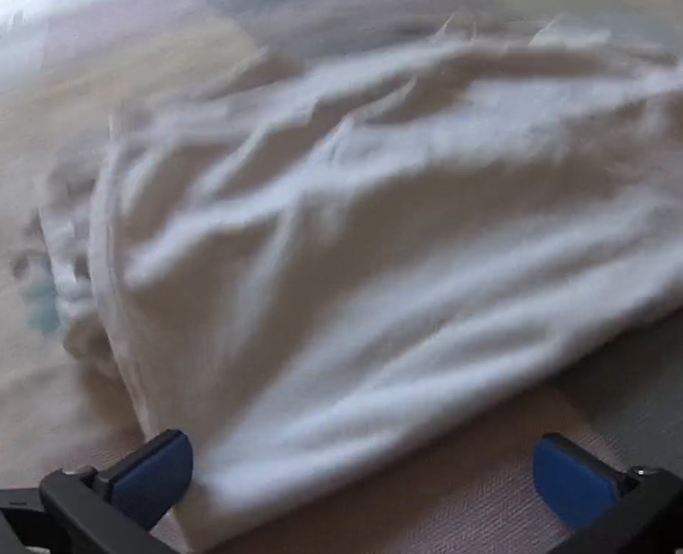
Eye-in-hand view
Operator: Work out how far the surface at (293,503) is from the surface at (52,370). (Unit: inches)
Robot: About 4.4 in.
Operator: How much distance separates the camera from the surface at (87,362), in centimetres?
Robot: About 18.9 cm.
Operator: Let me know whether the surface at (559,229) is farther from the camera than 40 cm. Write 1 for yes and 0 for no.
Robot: 0
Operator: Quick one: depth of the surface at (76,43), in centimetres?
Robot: About 44.2 cm.
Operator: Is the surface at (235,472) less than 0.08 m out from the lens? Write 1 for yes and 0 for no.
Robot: 0
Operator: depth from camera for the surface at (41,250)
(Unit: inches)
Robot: About 9.4 in.
